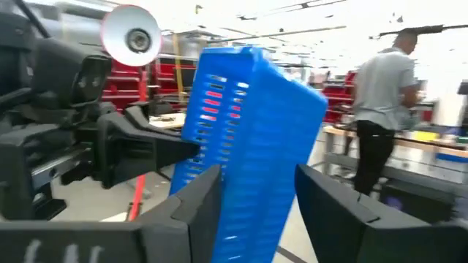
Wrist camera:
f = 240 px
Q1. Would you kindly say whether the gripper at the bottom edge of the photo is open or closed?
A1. It is open

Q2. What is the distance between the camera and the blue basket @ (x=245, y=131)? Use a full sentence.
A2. Seen from the camera, the blue basket @ (x=245, y=131) lies at a depth of 0.118 m.

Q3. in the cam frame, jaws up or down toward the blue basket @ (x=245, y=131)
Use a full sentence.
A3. Judging by the wrist camera, the tool tip reaches alignment with the blue basket @ (x=245, y=131) by moving up.

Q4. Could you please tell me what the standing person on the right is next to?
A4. A long table or workbench

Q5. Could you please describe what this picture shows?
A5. A blue plastic basket with slotted sides is tilted in front of a gripper's dark fingers, with black robotic equipment on the left and a person standing at a table on the right in a bright workshop-like room.

